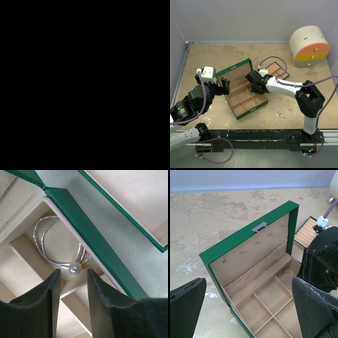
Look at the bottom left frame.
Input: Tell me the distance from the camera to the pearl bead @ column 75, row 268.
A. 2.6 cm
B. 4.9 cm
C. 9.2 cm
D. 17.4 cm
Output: D
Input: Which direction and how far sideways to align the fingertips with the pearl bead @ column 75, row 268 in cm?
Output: 0.2 cm right.
